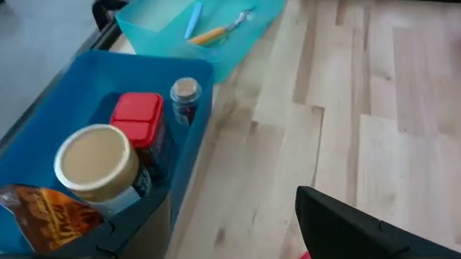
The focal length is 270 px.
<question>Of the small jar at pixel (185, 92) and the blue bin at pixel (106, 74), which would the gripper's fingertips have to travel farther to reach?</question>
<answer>blue bin</answer>
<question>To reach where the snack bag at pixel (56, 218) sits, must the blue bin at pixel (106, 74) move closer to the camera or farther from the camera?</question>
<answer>closer</answer>
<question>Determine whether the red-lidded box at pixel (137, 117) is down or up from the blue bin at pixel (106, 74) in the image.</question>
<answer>down</answer>
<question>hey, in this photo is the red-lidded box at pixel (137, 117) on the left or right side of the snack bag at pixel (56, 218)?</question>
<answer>right</answer>
